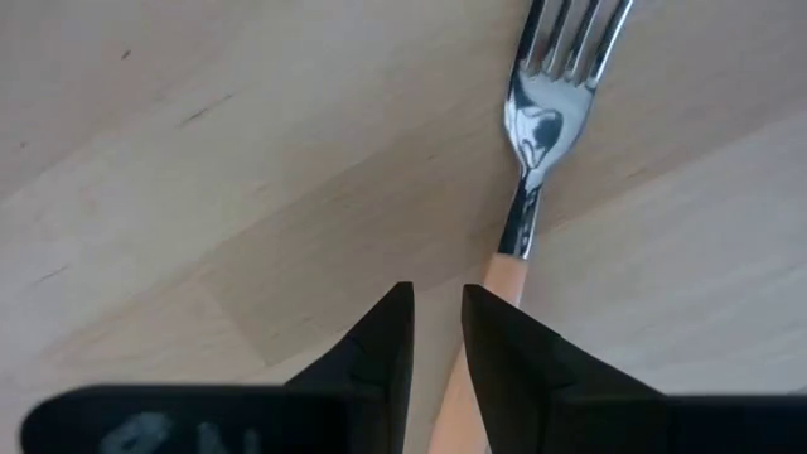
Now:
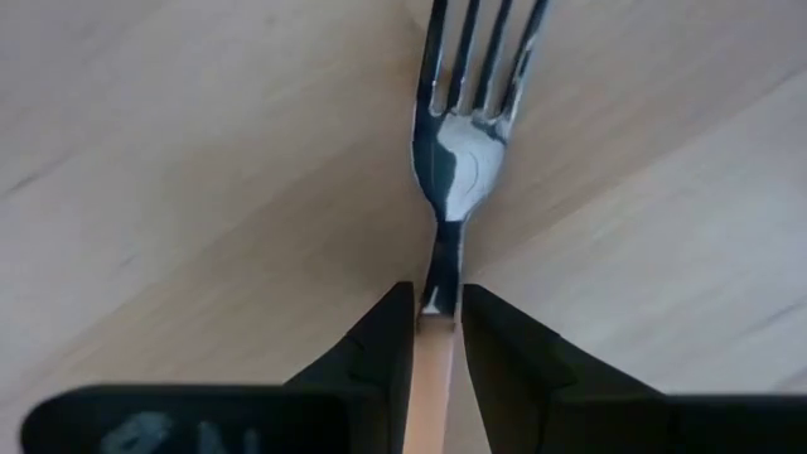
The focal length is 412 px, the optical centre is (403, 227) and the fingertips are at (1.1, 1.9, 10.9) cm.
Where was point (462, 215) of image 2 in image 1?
[540, 173]
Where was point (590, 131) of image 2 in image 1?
[678, 103]
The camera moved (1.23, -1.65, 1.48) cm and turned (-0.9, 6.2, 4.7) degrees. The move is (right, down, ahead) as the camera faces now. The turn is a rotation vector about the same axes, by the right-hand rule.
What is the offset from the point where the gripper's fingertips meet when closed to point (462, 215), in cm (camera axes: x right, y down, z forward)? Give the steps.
Match in image 1: (540, 173)
Lens distortion: small
Without the rotation = (540, 173) rotated by (0.9, -6.2, -4.7) degrees = (487, 159)
Disparity in y = 159 - 215 = -56 px
Pixels from centre = 159 - 227 = -68 px
Depth = (focal length × move down - pixels from centre × move ahead) / disparity = (412 × (-1.65) - (-68) × 1.48) / (-56) = (-679.8 - (-100.64)) / (-56) = -579.16 / (-56) = 10.3 cm
Right of the camera = (x - centre x) × depth / focal length = (462 - 403) × 10.3 / 412 = 1.5 cm
Down from the camera = (y - centre y) × depth / focal length = (215 - 227) × 10.3 / 412 = -0.3 cm
From the fingertips = (right, down, depth) - fingertips = (1.5, -0.3, 10.3) - (1.1, 1.9, 10.9) = (0.4, -2.2, -0.6) cm
If I closed now, would that point be between the fingertips? no
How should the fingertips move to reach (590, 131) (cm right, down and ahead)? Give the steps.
Match in image 1: (678, 103)
Lens distortion: small
Without the rotation = (678, 103) rotated by (0.9, -6.2, -4.7) degrees = (608, 85)
Disparity in y = 85 - 131 = -46 px
Pixels from centre = 85 - 227 = -142 px
Depth = (focal length × move down - pixels from centre × move ahead) / disparity = (412 × (-1.65) - (-142) × 1.48) / (-46) = (-679.8 - (-210.16)) / (-46) = -469.64 / (-46) = 10.2 cm
Right of the camera = (x - centre x) × depth / focal length = (590 - 403) × 10.2 / 412 = 4.6 cm
Down from the camera = (y - centre y) × depth / focal length = (131 - 227) × 10.2 / 412 = -2.4 cm
From the fingertips = (right, down, depth) - fingertips = (4.6, -2.4, 10.2) - (1.1, 1.9, 10.9) = (3.5, -4.3, -0.7) cm
If I closed now, would that point be between the fingertips? no
